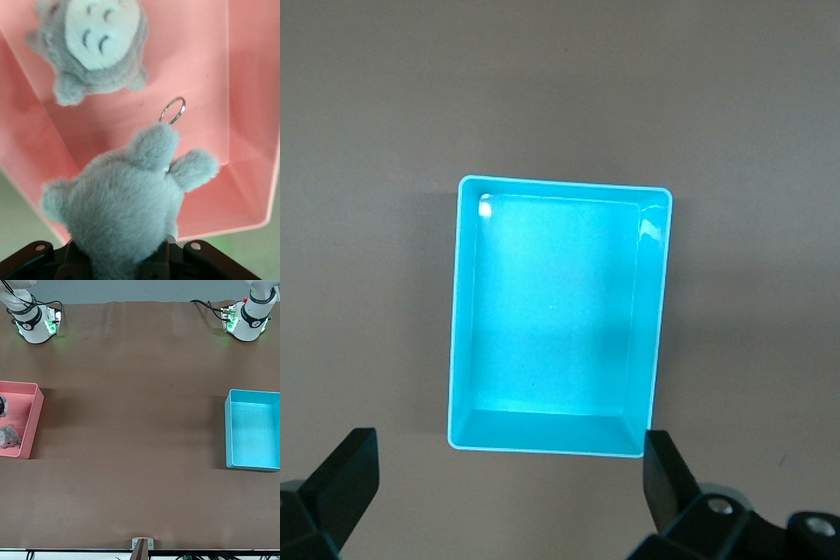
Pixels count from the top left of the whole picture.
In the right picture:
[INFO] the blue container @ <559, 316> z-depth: 62.7 centimeters
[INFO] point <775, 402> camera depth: 66.1 centimeters
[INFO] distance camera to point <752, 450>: 66.6 centimeters
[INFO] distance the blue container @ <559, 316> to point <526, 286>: 6.2 centimeters
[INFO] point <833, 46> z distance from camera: 61.9 centimeters
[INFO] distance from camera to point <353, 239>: 59.6 centimeters
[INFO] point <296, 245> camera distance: 59.2 centimeters
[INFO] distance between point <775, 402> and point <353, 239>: 63.6 centimeters
